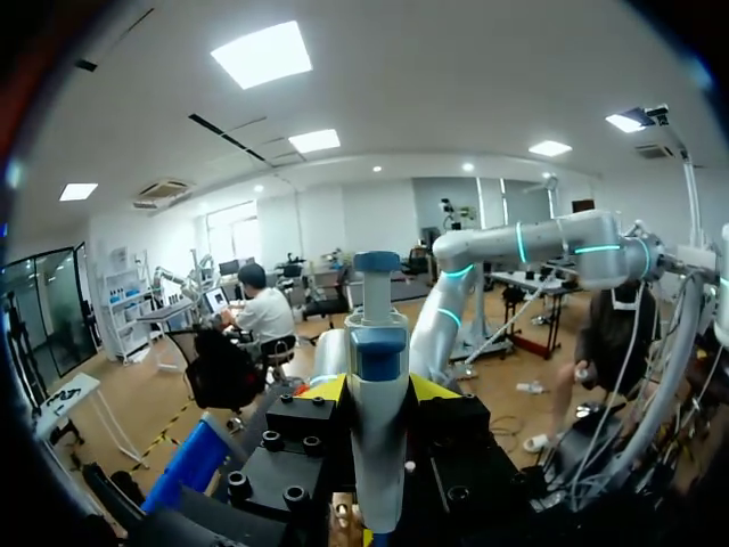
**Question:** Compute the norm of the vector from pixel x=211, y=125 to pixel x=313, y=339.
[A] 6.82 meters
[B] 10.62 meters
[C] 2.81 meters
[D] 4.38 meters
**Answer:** C

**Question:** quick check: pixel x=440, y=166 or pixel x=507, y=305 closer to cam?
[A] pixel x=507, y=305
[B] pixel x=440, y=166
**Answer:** A

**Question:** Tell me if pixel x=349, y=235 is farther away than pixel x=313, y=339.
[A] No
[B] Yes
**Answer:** B

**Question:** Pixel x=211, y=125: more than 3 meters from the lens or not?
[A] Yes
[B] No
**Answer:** B

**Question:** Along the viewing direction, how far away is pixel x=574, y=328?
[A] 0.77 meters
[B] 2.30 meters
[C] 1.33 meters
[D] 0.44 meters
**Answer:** B

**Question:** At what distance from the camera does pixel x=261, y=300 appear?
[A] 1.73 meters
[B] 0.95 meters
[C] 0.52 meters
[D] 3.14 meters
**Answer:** A

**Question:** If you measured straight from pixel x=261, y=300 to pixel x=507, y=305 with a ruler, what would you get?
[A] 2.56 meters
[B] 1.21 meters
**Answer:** A

